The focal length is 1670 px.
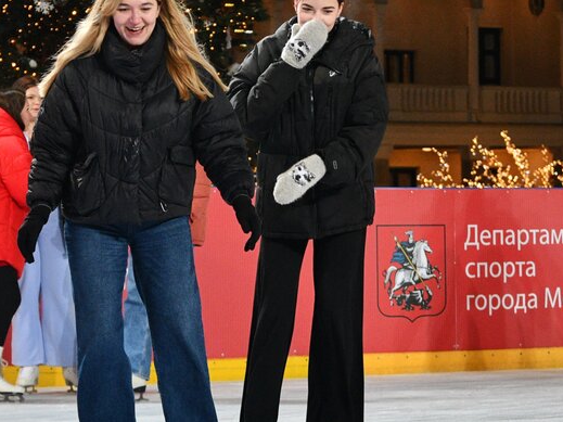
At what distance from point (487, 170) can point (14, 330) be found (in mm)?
28721

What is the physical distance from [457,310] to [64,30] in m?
6.49

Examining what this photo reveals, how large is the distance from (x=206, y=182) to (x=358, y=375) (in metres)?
3.38

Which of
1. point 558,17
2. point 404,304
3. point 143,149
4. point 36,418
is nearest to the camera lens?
point 143,149

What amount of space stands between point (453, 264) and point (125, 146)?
6.86 m

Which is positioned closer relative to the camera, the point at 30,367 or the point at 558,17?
the point at 30,367

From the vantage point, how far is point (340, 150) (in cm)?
620

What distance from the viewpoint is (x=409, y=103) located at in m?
41.7

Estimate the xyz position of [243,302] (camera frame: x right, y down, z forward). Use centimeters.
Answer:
(-26, 63, 1153)

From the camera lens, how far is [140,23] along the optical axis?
5.61 metres

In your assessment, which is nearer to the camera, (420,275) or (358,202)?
(358,202)

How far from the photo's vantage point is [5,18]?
17305 millimetres

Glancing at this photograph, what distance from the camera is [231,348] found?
453 inches

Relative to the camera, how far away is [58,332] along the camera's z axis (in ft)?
32.7

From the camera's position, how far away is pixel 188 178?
18.7 ft

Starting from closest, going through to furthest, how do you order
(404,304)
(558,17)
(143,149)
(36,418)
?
(143,149)
(36,418)
(404,304)
(558,17)

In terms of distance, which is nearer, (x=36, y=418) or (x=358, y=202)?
(x=358, y=202)

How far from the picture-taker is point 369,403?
31.4 ft

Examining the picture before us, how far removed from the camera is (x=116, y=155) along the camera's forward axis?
18.4ft

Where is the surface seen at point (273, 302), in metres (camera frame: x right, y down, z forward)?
(-0.03, 0.35, 6.33)

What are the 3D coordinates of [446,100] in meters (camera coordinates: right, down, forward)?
(4.17, -2.80, 42.25)

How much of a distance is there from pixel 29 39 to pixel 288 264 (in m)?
11.5

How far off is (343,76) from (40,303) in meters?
4.40
